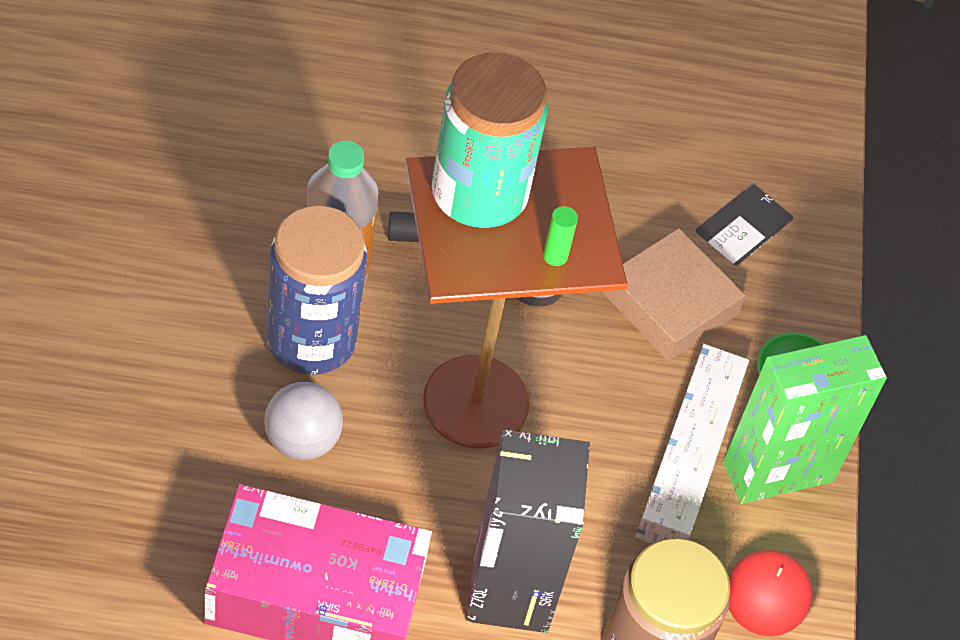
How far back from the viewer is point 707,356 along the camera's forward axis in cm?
195.4

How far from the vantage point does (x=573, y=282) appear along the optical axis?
168.5 cm

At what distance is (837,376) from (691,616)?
0.788ft

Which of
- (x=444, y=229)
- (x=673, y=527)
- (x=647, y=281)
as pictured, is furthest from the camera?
(x=647, y=281)

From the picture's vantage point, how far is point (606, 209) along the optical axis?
1.73 meters

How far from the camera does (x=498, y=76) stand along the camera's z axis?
1.62 metres

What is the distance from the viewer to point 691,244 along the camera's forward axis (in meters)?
2.02

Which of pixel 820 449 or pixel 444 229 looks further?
pixel 820 449

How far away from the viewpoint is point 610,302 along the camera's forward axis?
6.622 feet

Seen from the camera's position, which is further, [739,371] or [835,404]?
[739,371]

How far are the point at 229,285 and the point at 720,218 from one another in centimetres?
47.0

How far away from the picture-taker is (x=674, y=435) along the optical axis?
1.91m

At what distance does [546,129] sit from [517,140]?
1.679 ft

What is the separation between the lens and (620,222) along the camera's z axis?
2070mm

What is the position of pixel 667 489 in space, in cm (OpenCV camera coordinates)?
(16.0, 14.5, 187.5)

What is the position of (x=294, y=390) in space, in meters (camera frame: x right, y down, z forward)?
(-0.157, 0.060, 1.856)

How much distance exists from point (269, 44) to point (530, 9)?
0.27 meters
